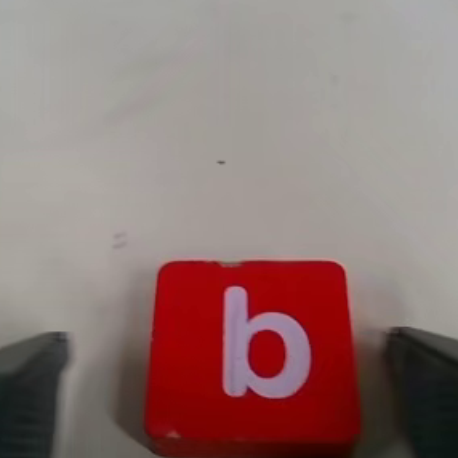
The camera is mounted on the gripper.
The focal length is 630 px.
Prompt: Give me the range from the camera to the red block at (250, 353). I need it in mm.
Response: about 97 millimeters

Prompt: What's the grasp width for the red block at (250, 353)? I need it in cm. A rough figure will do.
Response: about 3 centimeters

